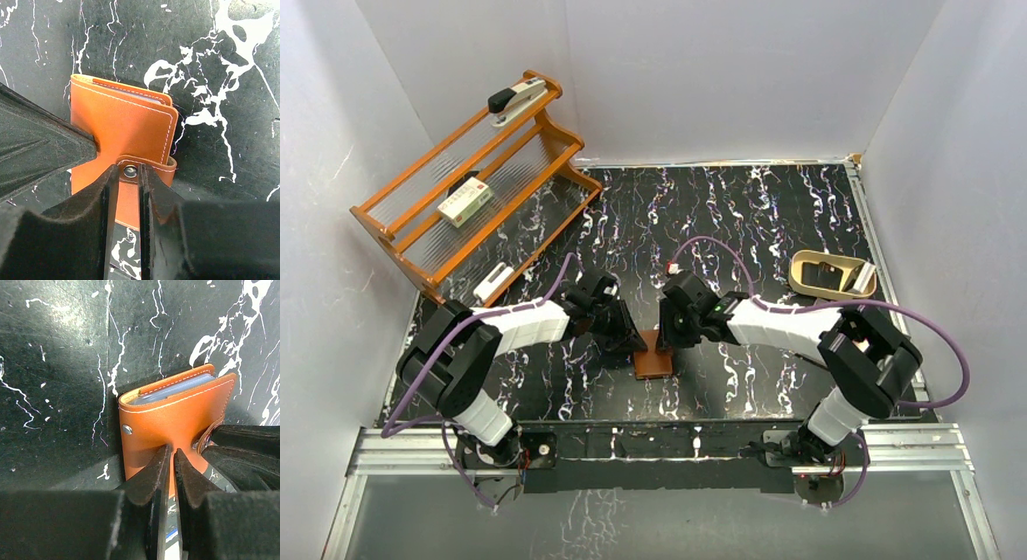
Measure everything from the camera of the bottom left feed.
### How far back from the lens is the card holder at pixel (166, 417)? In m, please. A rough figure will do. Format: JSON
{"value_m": 0.13}

